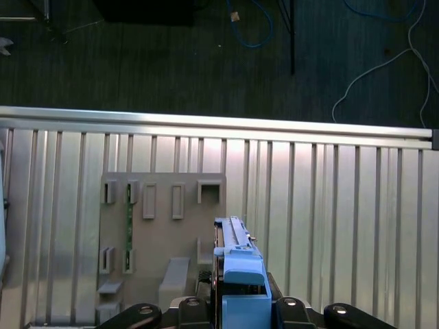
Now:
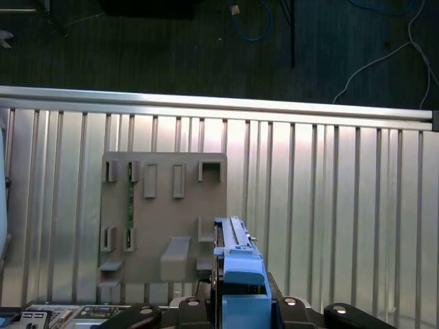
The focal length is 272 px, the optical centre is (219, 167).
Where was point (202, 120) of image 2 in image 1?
[201, 140]
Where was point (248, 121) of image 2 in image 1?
[247, 141]
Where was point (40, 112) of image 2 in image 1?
[38, 132]
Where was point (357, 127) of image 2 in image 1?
[356, 146]
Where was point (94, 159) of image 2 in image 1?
[93, 179]
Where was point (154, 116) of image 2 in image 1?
[153, 136]
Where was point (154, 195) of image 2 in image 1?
[153, 216]
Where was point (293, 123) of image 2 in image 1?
[292, 143]
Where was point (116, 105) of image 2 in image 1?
[115, 124]
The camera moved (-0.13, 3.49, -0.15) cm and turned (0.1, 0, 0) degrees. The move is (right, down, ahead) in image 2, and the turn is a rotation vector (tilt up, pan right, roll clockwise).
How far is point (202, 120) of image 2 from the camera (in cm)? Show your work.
Match in image 1: (201, 140)
Lens distortion: small
Without the rotation = (201, 140) rotated by (-0.1, 0, 0) degrees = (201, 140)
Disparity in y = 140 - 120 = 20 px
Pixels from centre = 140 - 167 = -27 px
Depth = (focal length · move down - pixels from centre · move ahead) / disparity = (272 · 3.49 - (-27) · (-0.15)) / 20 = (949.28 - 4.05) / 20 = 945.23 / 20 = 47.3 cm
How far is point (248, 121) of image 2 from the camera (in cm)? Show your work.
Match in image 1: (247, 141)
Lens distortion: small
Without the rotation = (247, 141) rotated by (-0.1, 0, 0) degrees = (247, 141)
Disparity in y = 141 - 121 = 20 px
Pixels from centre = 141 - 167 = -26 px
Depth = (focal length · move down - pixels from centre · move ahead) / disparity = (272 · 3.49 - (-26) · (-0.15)) / 20 = (949.28 - 3.9) / 20 = 945.38 / 20 = 47.3 cm
